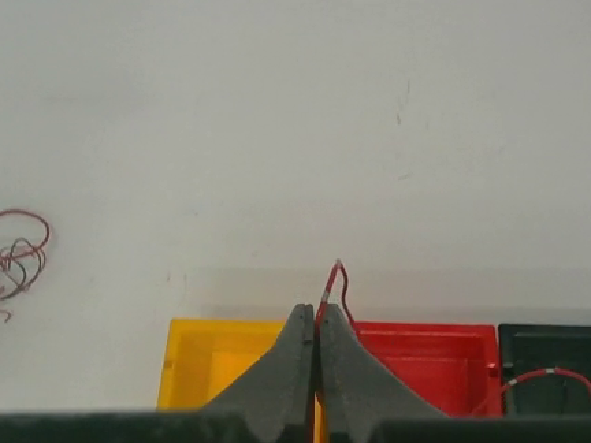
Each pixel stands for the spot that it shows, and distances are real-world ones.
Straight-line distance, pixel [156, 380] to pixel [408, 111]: 354 mm.
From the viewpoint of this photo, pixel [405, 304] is 460 mm away.
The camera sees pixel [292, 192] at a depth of 525 mm.
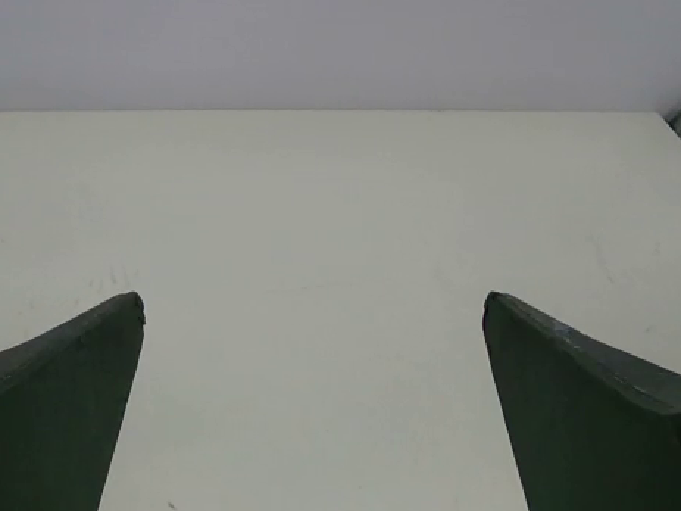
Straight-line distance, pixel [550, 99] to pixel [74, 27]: 632 mm.
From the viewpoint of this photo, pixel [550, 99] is 832 mm away.
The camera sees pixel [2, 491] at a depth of 83 mm.
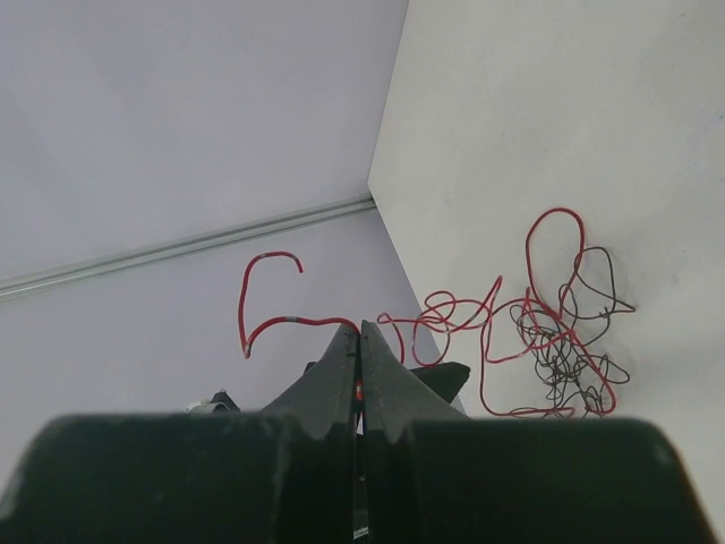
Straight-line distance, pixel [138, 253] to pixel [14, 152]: 316 mm.
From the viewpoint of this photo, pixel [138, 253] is 881 mm away.
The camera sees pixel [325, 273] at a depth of 946 mm.
